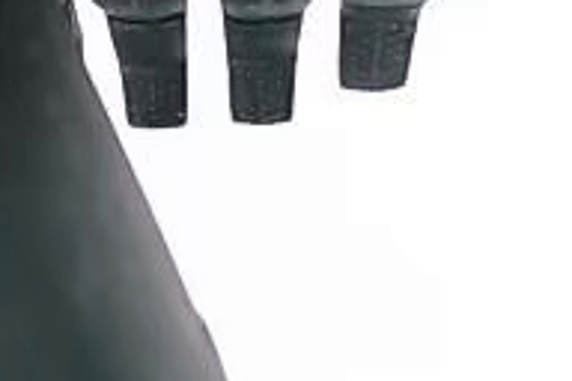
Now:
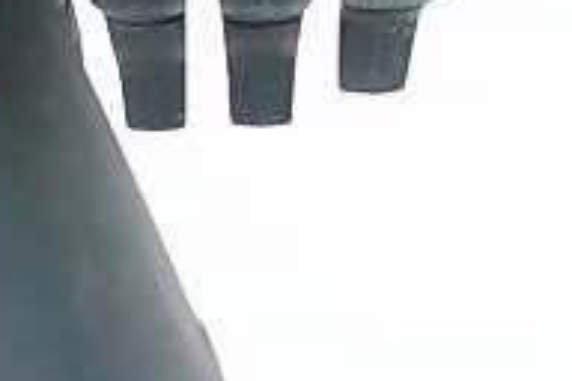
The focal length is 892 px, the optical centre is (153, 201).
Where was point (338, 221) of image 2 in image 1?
out of view
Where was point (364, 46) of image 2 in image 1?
on the gripper
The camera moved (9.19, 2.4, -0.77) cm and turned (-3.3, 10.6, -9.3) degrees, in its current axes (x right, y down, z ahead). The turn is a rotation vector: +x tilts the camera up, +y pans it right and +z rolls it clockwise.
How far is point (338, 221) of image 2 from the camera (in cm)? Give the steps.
Match in image 1: out of view, so can't triangulate
Depth by eye ≈ 56.7 cm
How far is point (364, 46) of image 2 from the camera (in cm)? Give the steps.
Match in image 1: it moves with the camera, so can't triangulate
Depth by eye ≈ 16.5 cm
